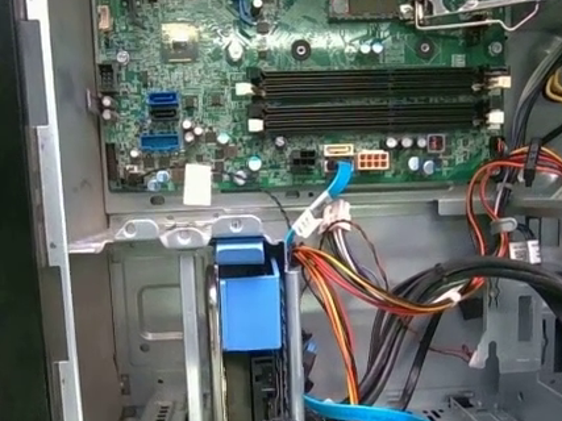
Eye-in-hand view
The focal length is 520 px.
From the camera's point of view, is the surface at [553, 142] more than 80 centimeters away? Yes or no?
no
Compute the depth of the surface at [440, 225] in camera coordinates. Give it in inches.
roughly 13.8 inches
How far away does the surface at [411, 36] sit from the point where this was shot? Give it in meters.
roughly 0.333 meters
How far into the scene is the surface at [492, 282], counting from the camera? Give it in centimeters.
roughly 29.8 centimeters
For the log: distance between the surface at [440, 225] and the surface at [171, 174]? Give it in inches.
roughly 7.0 inches
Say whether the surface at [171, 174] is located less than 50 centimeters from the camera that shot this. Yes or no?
yes
